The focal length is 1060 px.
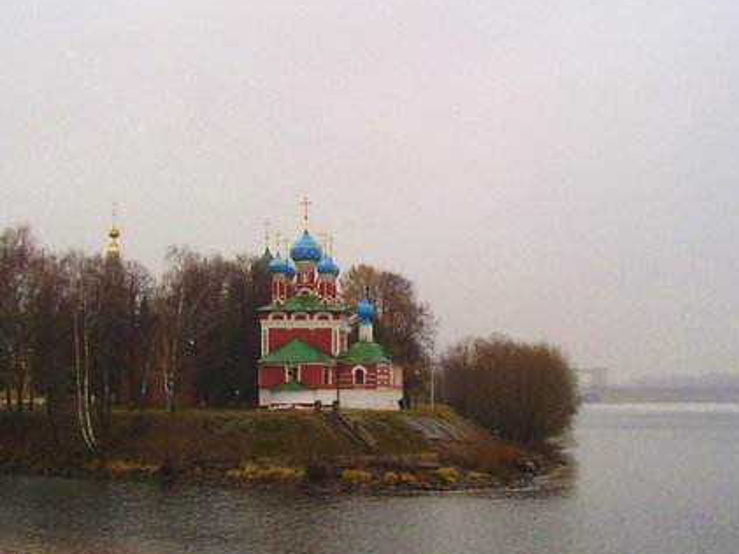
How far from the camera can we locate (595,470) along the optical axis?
202ft

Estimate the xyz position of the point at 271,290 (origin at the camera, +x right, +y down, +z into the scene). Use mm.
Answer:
(-7006, 956, 75050)

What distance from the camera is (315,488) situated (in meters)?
48.1

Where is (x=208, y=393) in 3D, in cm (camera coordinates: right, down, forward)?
(-1101, 797, 7162)

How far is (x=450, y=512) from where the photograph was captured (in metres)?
40.6

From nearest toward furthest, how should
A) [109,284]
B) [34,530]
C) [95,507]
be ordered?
[34,530] → [95,507] → [109,284]

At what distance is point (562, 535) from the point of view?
3472 cm

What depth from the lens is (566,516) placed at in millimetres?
39752

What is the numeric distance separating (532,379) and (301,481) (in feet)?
87.5

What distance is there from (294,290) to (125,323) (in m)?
11.7

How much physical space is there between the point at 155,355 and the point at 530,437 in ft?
83.4

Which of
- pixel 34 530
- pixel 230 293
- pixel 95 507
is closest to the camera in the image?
pixel 34 530

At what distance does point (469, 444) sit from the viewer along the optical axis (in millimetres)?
59075

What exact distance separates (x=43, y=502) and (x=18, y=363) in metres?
19.9

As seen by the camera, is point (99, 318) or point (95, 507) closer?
point (95, 507)

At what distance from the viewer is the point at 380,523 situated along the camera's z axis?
122ft

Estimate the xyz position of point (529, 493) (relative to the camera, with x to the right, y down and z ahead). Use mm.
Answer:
(7227, 9834, 48091)

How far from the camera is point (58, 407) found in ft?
209

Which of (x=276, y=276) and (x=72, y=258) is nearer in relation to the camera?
(x=72, y=258)

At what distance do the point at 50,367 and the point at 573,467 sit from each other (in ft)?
103

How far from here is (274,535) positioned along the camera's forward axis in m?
33.7

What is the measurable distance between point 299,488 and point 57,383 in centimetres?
1796

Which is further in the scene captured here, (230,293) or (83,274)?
(230,293)
